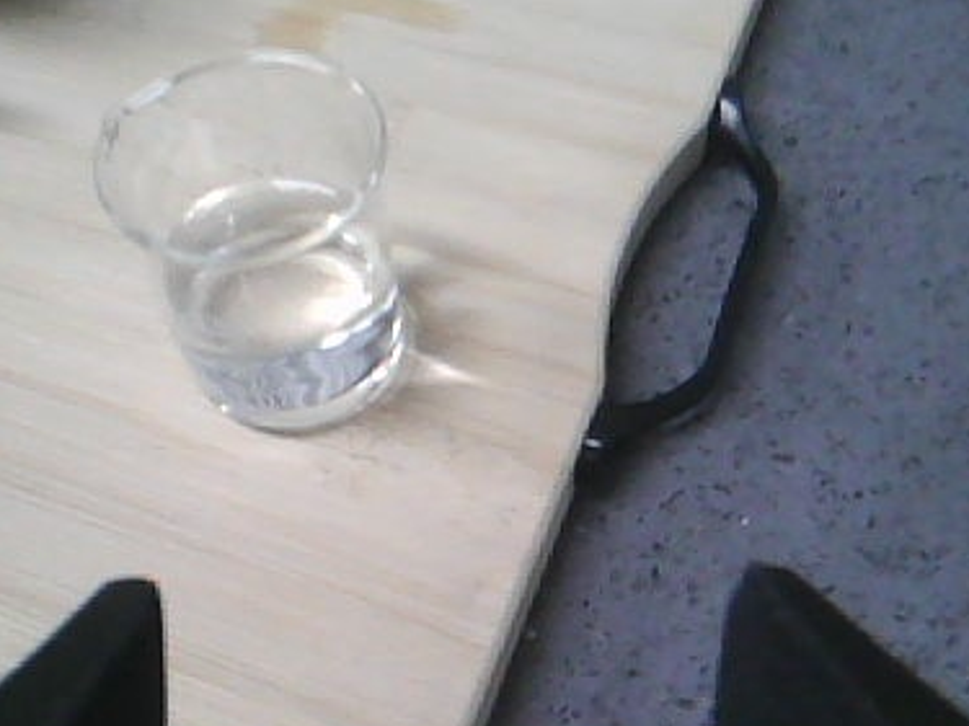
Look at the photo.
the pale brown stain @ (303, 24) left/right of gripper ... left
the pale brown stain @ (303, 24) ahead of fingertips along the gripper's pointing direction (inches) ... 8.9
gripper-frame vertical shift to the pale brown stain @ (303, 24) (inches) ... up by 1.1
